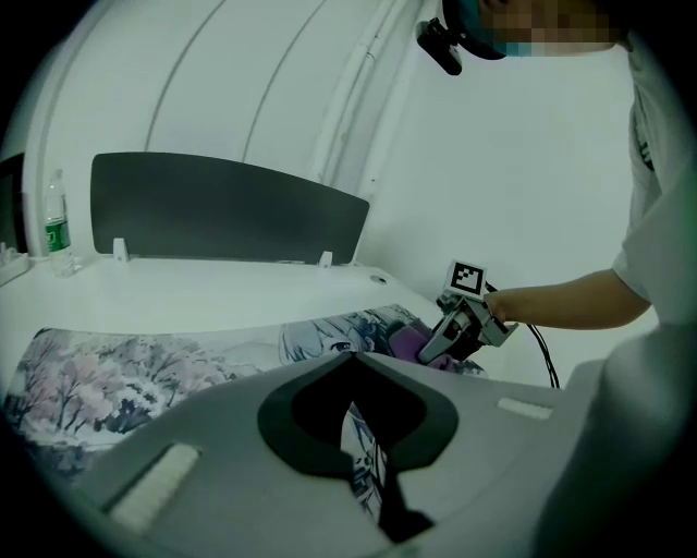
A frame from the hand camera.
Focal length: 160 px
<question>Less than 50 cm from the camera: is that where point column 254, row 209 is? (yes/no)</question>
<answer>Yes.</answer>
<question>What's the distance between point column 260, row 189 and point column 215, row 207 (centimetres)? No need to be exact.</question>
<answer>12</answer>
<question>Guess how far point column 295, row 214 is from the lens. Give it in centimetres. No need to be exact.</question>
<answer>42</answer>
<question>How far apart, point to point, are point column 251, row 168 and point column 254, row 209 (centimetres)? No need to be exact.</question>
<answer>10</answer>
